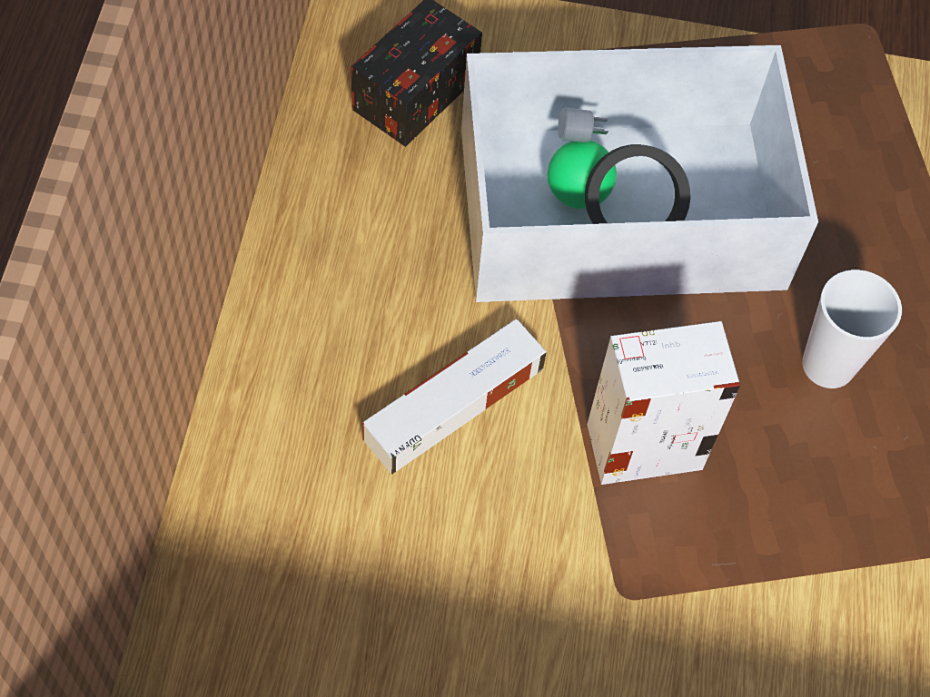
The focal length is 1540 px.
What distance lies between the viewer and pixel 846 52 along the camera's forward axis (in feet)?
5.33

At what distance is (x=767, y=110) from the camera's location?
1.50 metres

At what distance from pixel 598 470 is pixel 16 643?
570mm

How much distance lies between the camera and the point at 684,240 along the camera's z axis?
1.39 m

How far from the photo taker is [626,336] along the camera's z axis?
1255 millimetres

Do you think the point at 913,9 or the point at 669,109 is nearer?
the point at 669,109

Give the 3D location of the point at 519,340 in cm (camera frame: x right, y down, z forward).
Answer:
(5.0, -0.7, 140.0)

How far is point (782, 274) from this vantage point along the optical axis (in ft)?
4.77

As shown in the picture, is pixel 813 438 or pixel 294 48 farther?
pixel 294 48

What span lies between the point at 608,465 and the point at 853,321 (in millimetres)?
275

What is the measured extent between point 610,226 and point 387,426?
264 mm

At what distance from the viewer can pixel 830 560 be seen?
135.2 cm

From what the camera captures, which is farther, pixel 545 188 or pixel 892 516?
pixel 545 188

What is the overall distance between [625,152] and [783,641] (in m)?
0.46

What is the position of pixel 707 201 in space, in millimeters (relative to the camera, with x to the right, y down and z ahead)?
(239, -146, 1522)

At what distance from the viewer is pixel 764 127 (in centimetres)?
151.6

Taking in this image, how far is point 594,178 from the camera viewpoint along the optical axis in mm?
1434
